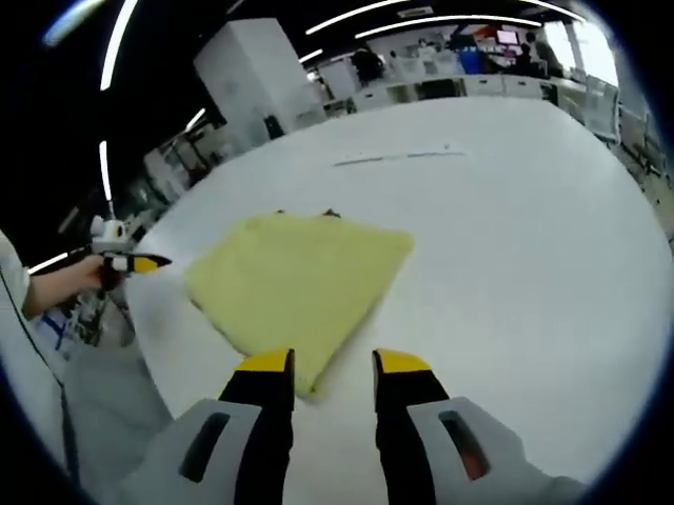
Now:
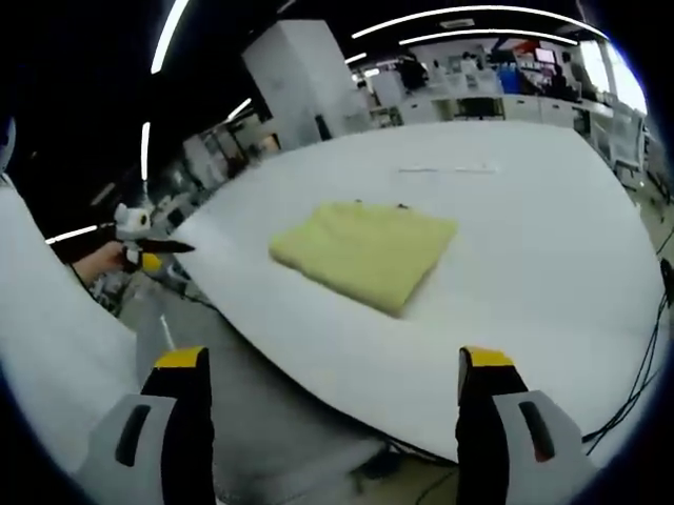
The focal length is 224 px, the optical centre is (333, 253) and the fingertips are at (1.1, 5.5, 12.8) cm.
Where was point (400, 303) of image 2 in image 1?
[317, 376]
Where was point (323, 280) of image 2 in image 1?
[224, 332]
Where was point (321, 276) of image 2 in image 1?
[220, 326]
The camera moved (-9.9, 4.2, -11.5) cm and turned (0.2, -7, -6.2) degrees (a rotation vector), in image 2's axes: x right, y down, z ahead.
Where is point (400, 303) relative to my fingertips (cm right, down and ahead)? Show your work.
Same point in image 1: (317, 376)
Lens distortion: too large to triangulate
Depth by eye ≈ 27.6 cm
Right of the camera ≈ 8.8 cm
Down from the camera ≈ 6.6 cm
Offset = (right, down, depth) - fingertips = (8.8, 6.6, 27.6) - (1.1, 5.5, 12.8) = (7.7, 1.1, 14.8) cm
If I closed now, would that point be between the fingertips? no
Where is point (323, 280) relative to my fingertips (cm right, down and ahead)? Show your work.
Same point in image 1: (224, 332)
Lens distortion: too large to triangulate
Depth by eye ≈ 37.2 cm
Right of the camera = (x - centre x) × depth / focal length = (323 - 333) × 37.2 / 224 = -1.7 cm
Down from the camera = (y - centre y) × depth / focal length = (280 - 253) × 37.2 / 224 = 4.5 cm
Offset = (right, down, depth) - fingertips = (-1.7, 4.5, 37.2) - (1.1, 5.5, 12.8) = (-2.8, -1.0, 24.4) cm
If I closed now, would that point be between the fingertips? no
